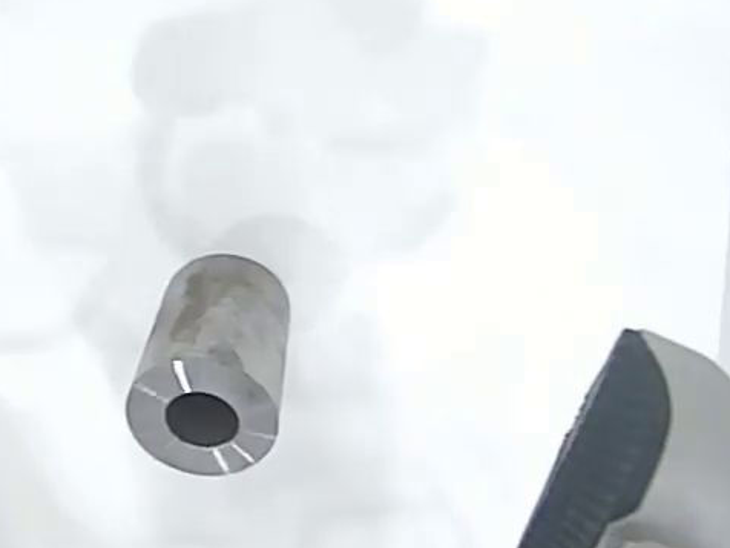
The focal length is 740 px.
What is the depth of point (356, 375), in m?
0.229
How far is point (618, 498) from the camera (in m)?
0.083
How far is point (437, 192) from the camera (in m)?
0.192
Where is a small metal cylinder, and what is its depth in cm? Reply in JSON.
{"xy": [207, 386], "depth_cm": 17.3}
